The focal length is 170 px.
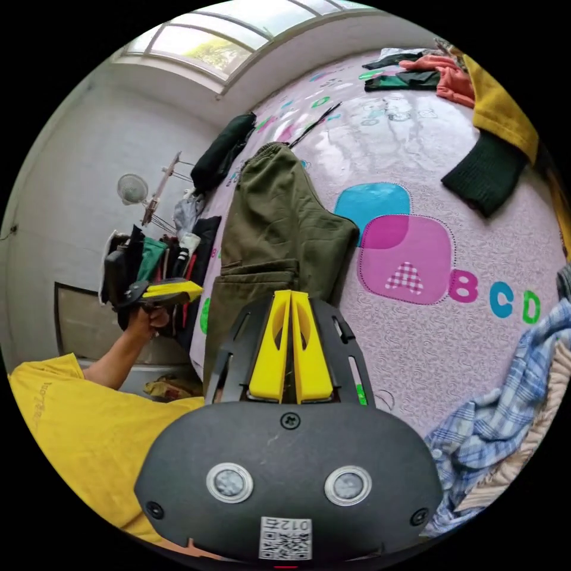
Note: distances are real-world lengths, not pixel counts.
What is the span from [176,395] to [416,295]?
3021 millimetres

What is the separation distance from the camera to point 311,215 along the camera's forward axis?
0.963 ft

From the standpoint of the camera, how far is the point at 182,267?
2.250 ft

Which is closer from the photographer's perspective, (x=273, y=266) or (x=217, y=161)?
(x=273, y=266)

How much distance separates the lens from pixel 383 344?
0.219m

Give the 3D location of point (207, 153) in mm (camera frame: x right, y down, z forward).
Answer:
(-549, -950, 850)

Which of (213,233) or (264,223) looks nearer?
(264,223)

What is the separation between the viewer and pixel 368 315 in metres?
0.244

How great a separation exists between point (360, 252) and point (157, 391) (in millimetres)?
3013

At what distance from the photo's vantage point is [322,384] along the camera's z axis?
2.43 inches

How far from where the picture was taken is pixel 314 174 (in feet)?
1.258

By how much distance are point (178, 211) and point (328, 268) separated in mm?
1466

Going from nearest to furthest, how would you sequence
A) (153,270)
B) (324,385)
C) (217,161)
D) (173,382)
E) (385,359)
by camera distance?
(324,385) < (385,359) < (153,270) < (217,161) < (173,382)

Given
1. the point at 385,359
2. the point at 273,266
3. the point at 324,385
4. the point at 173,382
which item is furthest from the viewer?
the point at 173,382

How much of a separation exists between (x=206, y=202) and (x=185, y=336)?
0.988 meters

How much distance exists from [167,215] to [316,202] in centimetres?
221.5

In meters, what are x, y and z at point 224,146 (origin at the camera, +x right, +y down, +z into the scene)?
(-0.434, -1.002, 0.857)

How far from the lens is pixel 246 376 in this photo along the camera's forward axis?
64 mm

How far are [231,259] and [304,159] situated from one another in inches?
15.18

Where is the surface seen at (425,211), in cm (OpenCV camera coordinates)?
(23.2, -13.1, 20.0)

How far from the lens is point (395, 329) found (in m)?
0.213

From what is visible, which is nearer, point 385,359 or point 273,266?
point 385,359

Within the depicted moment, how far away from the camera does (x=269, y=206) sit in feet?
1.311
